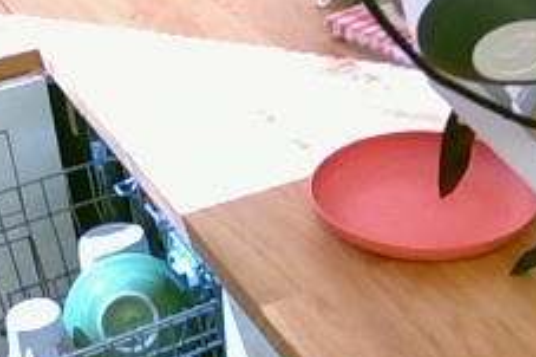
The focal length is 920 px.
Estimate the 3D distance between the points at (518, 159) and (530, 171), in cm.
1.2
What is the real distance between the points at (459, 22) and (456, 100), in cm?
21.2
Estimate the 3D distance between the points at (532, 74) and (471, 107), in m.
0.170
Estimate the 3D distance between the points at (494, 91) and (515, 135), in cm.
3.4
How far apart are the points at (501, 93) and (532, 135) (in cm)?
3.6
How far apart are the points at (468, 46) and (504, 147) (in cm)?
19.7
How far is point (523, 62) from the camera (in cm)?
47.1
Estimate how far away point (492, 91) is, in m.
0.621
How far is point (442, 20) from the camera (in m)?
0.456
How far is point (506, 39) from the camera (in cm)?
45.6
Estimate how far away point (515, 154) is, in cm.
63.2
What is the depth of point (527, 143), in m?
0.616
